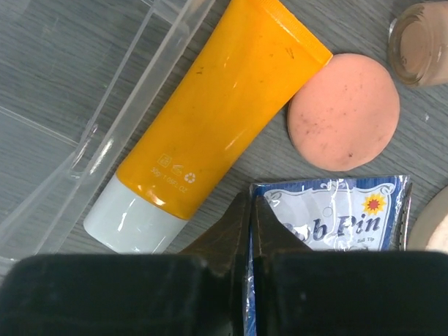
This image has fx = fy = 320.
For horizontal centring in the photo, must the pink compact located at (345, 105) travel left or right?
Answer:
Left
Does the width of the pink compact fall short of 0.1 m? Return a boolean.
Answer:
True
